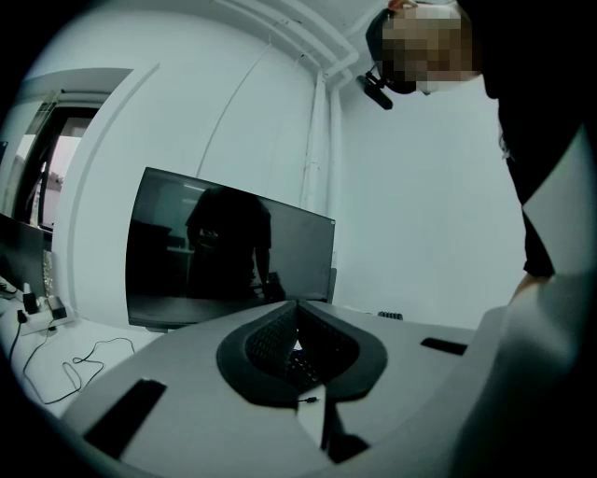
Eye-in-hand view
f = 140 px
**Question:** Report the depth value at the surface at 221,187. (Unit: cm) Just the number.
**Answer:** 31.1

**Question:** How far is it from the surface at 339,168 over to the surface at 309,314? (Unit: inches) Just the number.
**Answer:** 38.2

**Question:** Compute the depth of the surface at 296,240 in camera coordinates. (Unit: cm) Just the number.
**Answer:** 44.0

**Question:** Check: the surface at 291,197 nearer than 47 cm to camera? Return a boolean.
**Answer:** false

